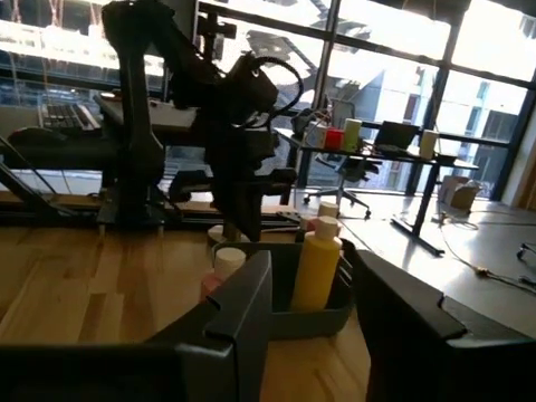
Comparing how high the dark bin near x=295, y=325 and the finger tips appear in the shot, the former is lower.
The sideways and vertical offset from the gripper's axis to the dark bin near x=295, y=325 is 0.4 centimeters right and 26.1 centimeters down.
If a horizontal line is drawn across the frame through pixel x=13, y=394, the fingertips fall above it.
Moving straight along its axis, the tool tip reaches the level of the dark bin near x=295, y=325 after 28.7 centimeters.
